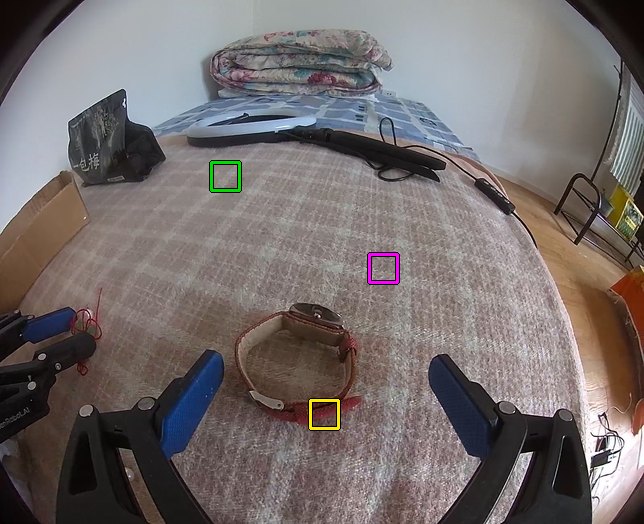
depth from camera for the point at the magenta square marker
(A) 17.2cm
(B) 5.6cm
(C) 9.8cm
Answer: (A) 17.2cm
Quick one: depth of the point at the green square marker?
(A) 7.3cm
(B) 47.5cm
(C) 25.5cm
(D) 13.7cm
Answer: (C) 25.5cm
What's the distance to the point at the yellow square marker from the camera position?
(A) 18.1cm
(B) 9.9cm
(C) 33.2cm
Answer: (B) 9.9cm
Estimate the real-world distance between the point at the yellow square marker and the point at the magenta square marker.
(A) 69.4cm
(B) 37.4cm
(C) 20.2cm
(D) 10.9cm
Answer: (D) 10.9cm
